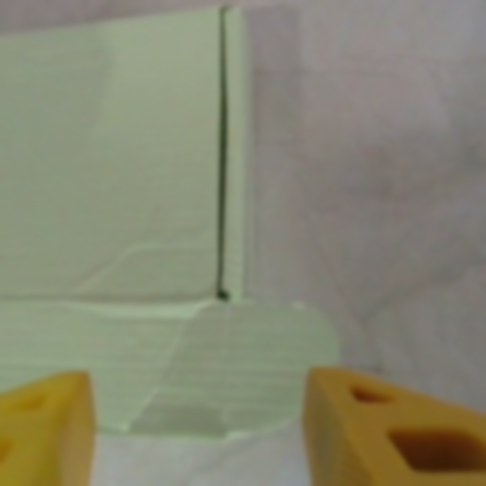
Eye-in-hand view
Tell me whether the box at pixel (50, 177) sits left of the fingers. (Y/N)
Y
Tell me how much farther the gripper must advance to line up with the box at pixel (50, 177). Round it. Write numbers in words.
eleven centimetres
